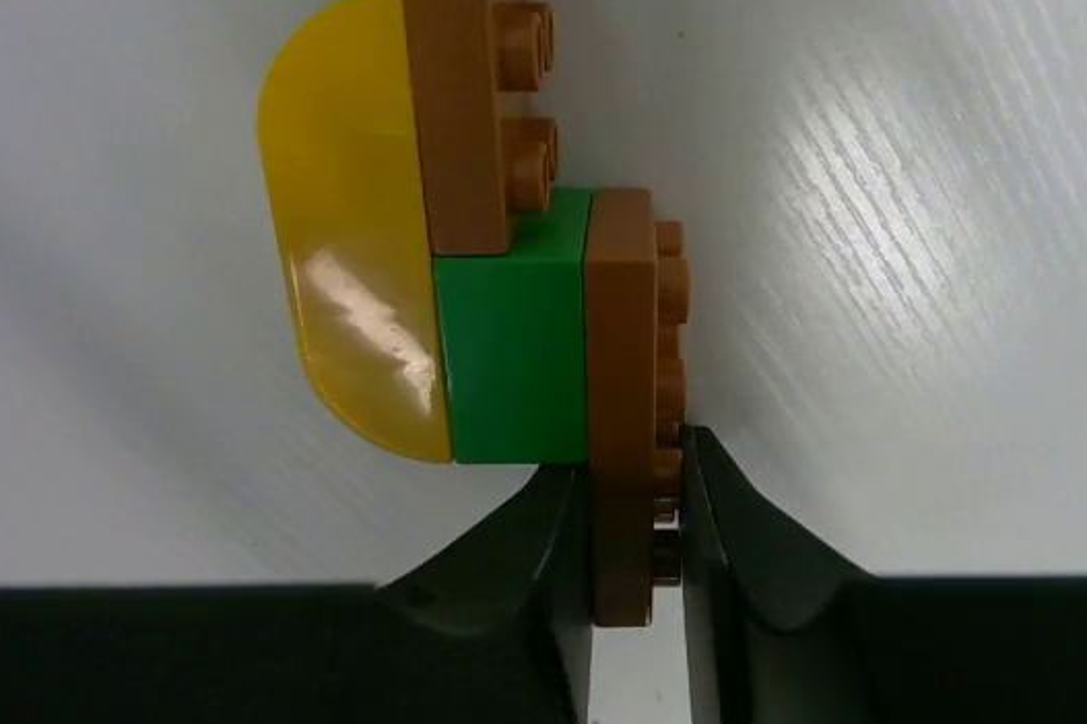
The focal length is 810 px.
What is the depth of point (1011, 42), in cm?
11.8
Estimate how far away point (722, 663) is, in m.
0.072
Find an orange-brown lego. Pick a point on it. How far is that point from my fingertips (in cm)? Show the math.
Where the fingertips would meet: pixel (637, 437), depth ≈ 14.9 cm
Orange-brown lego: pixel (634, 269), depth ≈ 10.4 cm
Forward = object depth − fingertip depth = 10.4 − 14.9 = -4.5 cm
Right of the fingertips ≈ 0.0 cm
Down from the fingertips ≈ -2.8 cm
Straight-line distance = √(forward² + right² + down²) = √((-4.5)² + 0.0² + (-2.8)²) = 5.3 cm
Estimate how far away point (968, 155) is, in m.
0.125
